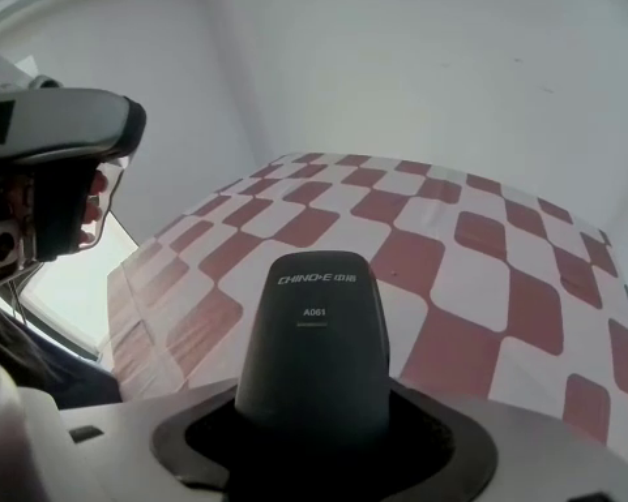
distance from camera to point <289, 310>? Answer in centimeters. A rough figure will do.
Approximately 9 cm
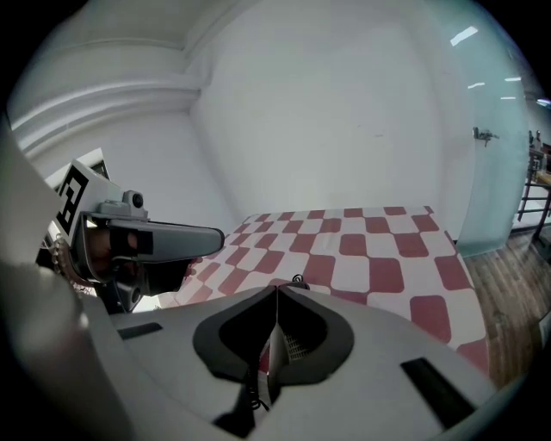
distance from camera to point <165, 294>? Answer in centimeters. A rough figure will do.
Approximately 34 cm
